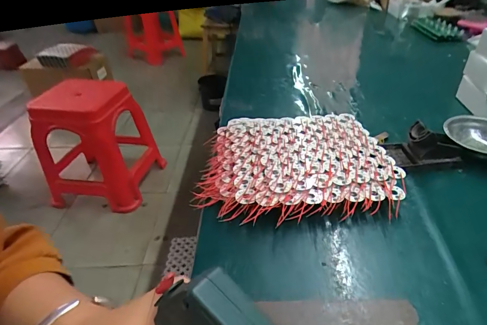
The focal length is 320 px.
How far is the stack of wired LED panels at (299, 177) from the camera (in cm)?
53.2
